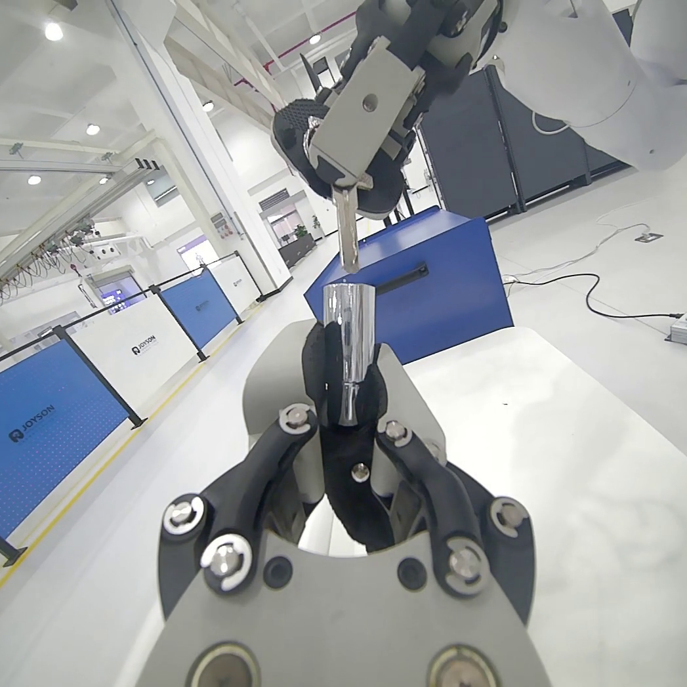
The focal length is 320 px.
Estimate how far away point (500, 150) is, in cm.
340.9
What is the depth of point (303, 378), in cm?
9.9
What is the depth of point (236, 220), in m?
5.666
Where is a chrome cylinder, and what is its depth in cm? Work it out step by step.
Position in the image: (348, 304)
Edges: (349, 283), (349, 425)
Span in pixels = 425 - 283 = 142 px
Actual span ≈ 5.2 cm
Depth = focal length · actual span / span in pixels = 320 · 5.2 / 142 = 11.7 cm
